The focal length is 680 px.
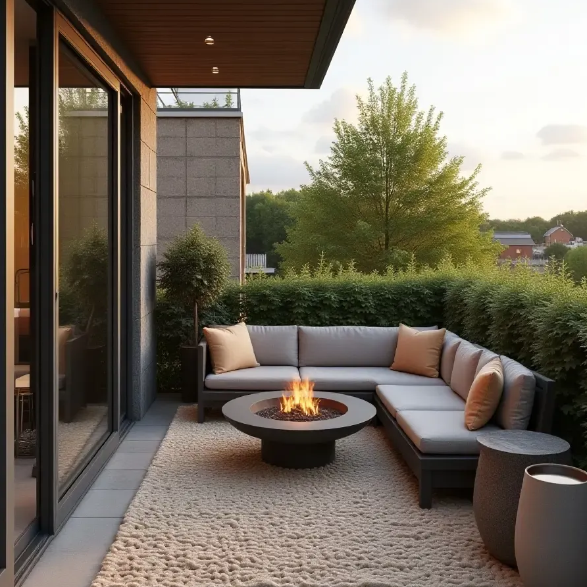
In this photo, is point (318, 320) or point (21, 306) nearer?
point (21, 306)

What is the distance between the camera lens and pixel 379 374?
6.54 metres

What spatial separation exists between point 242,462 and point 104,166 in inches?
97.4

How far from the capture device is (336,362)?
23.0ft

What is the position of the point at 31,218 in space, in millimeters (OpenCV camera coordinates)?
(-1361, -388, 3583)

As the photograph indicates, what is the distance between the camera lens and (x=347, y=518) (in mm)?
3995

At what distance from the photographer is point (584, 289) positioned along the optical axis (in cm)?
430

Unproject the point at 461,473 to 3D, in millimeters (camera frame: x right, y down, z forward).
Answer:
(1044, 1118, 4217)

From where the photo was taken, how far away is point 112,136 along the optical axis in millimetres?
5547

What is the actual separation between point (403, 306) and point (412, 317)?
16cm

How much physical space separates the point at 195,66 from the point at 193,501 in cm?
388

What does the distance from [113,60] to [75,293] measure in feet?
6.42

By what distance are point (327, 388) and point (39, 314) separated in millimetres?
3207

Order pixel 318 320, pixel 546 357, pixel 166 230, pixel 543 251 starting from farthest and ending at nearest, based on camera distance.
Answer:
pixel 166 230, pixel 318 320, pixel 543 251, pixel 546 357

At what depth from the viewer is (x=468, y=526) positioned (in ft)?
12.7

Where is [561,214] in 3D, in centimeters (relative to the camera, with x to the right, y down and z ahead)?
(253, -75, 641)

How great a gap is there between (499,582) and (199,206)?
9.70m

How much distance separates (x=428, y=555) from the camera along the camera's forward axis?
3.47 m

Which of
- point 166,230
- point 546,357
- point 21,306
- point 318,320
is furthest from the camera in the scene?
point 166,230

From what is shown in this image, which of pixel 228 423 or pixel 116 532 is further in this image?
pixel 228 423

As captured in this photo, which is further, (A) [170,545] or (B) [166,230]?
(B) [166,230]

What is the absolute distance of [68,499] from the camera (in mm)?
4096

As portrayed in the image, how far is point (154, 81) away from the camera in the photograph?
265 inches
